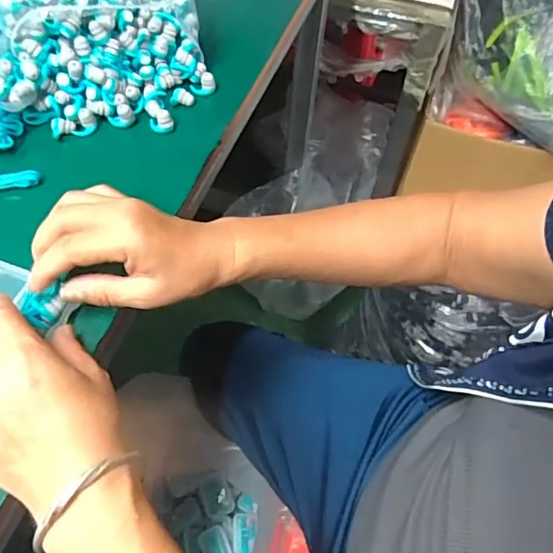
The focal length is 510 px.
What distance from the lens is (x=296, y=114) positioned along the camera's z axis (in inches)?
40.03

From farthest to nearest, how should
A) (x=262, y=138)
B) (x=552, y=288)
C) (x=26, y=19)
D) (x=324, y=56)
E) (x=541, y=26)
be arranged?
1. (x=262, y=138)
2. (x=324, y=56)
3. (x=541, y=26)
4. (x=26, y=19)
5. (x=552, y=288)

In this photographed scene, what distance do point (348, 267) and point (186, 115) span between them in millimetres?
236

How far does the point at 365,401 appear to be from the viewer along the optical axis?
0.483 m

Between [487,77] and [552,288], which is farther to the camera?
[487,77]

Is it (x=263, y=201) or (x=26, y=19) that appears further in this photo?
(x=263, y=201)

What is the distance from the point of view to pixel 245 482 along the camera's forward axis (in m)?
0.638

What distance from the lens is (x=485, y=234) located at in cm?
35.5

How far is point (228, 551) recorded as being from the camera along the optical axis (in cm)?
63.2

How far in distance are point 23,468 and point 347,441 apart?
0.298 metres

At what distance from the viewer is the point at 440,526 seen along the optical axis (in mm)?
312

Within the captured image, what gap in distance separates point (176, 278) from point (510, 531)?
24.2 centimetres

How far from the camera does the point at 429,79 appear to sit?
89.1 cm

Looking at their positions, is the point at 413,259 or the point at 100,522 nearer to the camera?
the point at 100,522

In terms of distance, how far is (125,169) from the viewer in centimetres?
50.4

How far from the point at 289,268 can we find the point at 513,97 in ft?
2.460

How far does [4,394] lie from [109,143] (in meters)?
0.292

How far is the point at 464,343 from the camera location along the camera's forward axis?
94.5cm

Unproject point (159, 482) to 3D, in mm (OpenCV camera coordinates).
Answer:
(-158, 280, 688)

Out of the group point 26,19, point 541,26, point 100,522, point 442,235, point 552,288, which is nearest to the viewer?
point 100,522

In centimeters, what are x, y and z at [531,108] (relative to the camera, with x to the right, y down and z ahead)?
(44.9, -29.5, 90.5)

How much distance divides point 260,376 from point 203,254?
8.93 inches

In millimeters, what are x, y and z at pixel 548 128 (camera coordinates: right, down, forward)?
(475, -258, 899)
